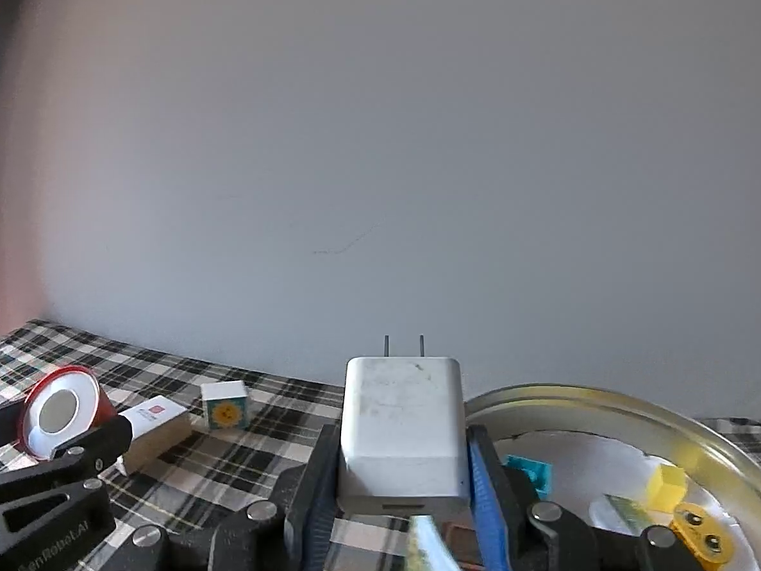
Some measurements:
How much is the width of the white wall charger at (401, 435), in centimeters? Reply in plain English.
The white wall charger at (401, 435) is roughly 3.4 centimeters across.
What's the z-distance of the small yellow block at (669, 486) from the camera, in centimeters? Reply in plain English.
The distance between the lens and the small yellow block at (669, 486) is 22.7 centimeters.
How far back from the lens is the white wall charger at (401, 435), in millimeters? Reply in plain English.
The range from the camera to the white wall charger at (401, 435) is 105 millimeters.
